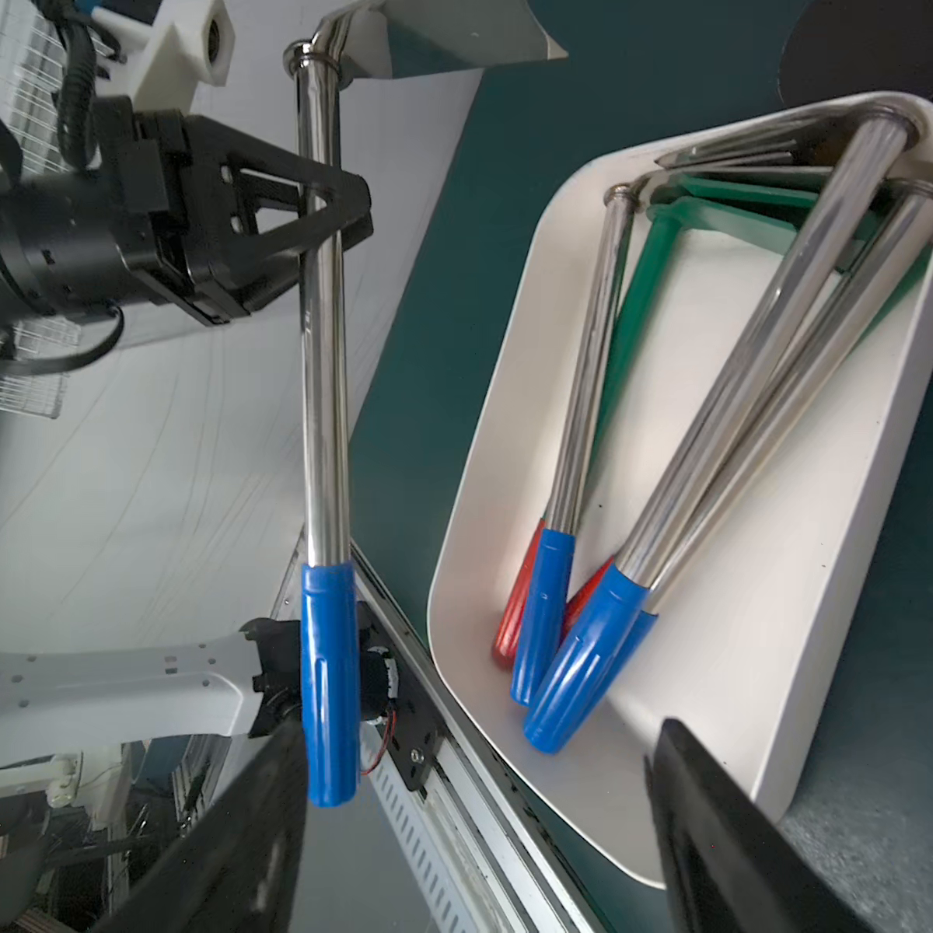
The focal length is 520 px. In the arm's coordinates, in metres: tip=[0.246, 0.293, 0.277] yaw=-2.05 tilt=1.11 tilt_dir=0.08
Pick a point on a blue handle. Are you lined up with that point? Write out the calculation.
Blue handle: at (332, 652)
Going straight down, the gripper lands at: (861, 719)
Offset right in the picture: about -0.154 m
Offset up in the picture: about 0.026 m
Picture right, in the arm's axes = (cos(yaw), sin(yaw)) = (cos(-2.05), sin(-2.05)) = (-0.461, -0.887)
Picture up, in the arm's axes = (-sin(yaw), cos(yaw)) = (0.887, -0.461)
Move = offset right * picture right + offset up * picture up = -0.154 * (-0.461, -0.887) + 0.026 * (0.887, -0.461) = (0.094, 0.125) m
New position = tip + move = (0.246, 0.293) + (0.094, 0.125) = (0.340, 0.418) m
Distance to move = sqrt(0.094^2 + 0.125^2) = 0.156 m
Lined up (within 0.02 m)? 0.156 >= 0.02, so no
